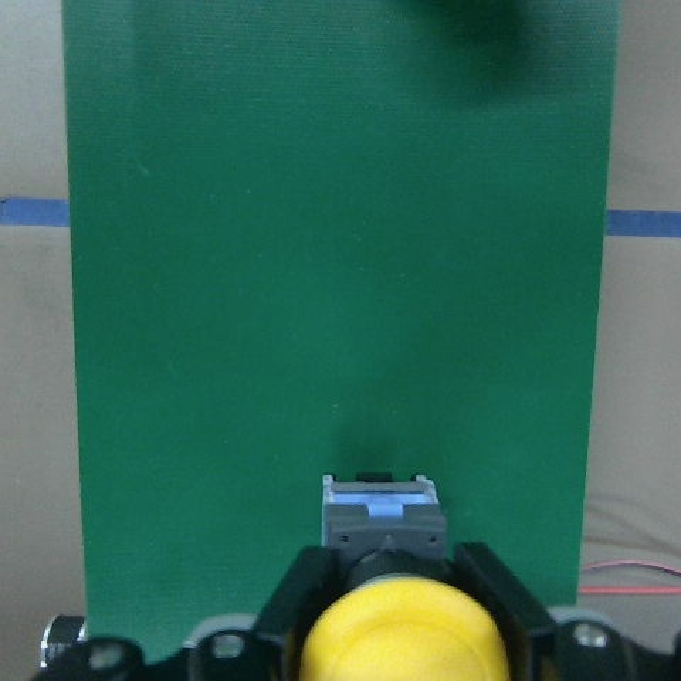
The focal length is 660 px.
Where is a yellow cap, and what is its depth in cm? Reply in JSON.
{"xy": [399, 627], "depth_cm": 11.3}
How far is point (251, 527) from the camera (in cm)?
19.4
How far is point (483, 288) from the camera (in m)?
0.186
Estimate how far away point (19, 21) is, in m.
0.241
